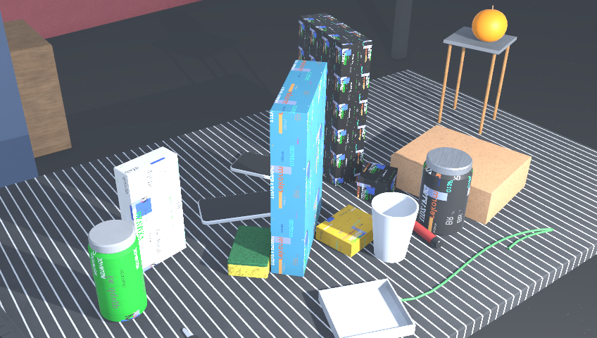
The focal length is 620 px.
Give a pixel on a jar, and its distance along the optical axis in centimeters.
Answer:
(117,270), 84.5 centimeters

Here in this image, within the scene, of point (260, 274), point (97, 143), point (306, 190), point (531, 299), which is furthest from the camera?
point (97, 143)

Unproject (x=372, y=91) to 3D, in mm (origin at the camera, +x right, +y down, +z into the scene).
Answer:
(195, -205, 1634)

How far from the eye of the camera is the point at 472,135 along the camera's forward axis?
142.3 centimetres

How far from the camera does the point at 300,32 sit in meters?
1.23

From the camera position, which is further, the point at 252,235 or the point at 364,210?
the point at 364,210

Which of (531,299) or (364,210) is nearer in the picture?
(364,210)

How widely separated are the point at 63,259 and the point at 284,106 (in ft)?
1.52

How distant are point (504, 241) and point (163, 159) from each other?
59.6cm

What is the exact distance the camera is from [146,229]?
0.96 metres

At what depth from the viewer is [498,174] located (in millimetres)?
1142

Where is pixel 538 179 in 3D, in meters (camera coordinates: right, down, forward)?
(0.487, 0.021, 1.261)

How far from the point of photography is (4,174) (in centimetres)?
238.8

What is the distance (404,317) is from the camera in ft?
2.98

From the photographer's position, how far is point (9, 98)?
89.70 inches

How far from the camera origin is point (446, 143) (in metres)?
1.24

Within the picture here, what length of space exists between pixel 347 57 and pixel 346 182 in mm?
264

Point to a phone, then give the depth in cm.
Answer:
[234, 208], 114.0 cm

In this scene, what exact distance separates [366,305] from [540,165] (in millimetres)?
593
